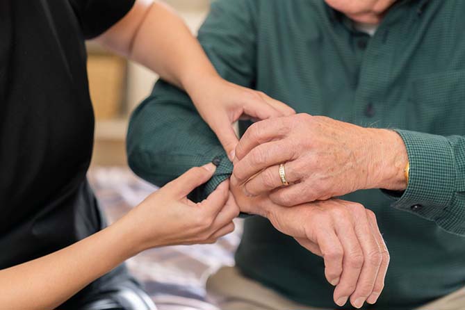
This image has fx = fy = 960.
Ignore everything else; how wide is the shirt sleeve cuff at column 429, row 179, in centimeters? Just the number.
10.5
